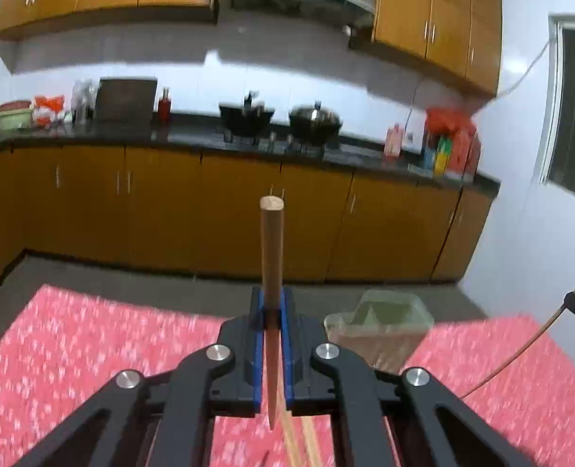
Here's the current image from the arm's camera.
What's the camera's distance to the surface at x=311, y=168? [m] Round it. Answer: Roughly 1.4 m.
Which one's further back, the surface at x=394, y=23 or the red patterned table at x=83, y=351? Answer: The surface at x=394, y=23 is further away.
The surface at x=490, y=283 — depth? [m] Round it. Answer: Maybe 1.7 m.
